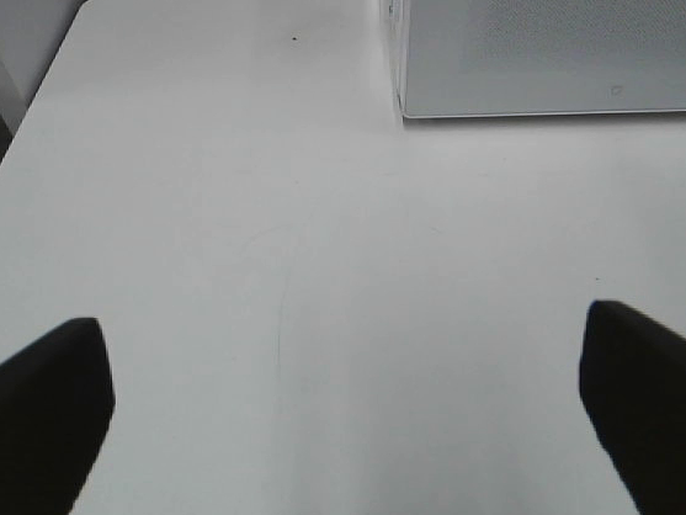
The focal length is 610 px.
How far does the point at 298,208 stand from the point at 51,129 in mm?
251

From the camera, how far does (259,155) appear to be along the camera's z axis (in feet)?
1.692

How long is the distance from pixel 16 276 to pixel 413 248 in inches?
11.30

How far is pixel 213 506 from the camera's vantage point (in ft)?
1.120

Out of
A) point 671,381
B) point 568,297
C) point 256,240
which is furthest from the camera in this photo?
point 256,240

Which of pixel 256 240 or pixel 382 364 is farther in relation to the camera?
pixel 256 240

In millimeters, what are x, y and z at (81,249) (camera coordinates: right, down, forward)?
(-195, -6, 458)

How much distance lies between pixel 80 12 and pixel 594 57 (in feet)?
1.783

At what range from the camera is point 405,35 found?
0.466 m

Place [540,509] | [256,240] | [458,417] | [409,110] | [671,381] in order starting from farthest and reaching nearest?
[409,110]
[256,240]
[458,417]
[540,509]
[671,381]

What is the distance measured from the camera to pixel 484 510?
33.6cm

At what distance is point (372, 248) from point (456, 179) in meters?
0.098

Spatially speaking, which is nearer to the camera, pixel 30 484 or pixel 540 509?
pixel 30 484

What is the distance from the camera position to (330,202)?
47.9 centimetres

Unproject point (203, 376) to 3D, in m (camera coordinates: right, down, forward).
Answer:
(-0.087, 0.074, 0.390)

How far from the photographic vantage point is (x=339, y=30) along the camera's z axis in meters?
0.632

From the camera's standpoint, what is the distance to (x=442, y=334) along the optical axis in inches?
15.82

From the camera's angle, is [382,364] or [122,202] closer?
[382,364]

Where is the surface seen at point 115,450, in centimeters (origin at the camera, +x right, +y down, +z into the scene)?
(-13.1, 11.1, 36.3)

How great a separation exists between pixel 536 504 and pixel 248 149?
0.345m

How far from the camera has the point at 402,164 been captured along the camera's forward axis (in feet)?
1.649

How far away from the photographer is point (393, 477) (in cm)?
34.8

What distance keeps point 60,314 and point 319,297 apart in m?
0.176
